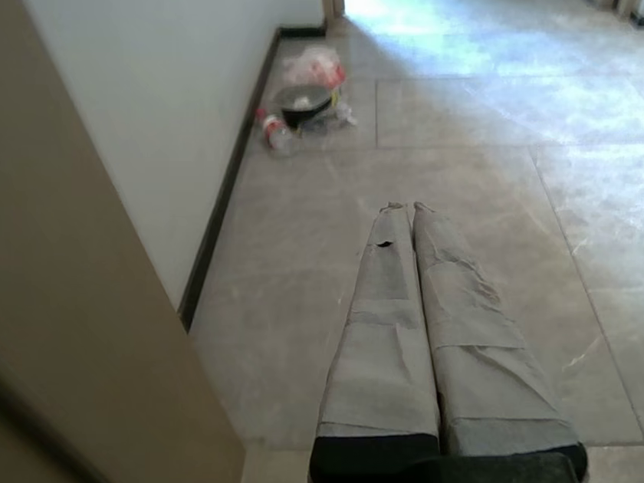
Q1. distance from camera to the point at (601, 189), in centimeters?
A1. 114.8 centimeters

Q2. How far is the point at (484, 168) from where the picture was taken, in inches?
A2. 49.3 inches

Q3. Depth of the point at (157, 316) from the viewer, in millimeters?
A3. 487 millimeters

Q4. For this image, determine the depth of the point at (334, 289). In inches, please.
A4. 39.7 inches

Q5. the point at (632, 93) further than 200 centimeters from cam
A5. no

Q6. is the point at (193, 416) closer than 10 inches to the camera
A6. no

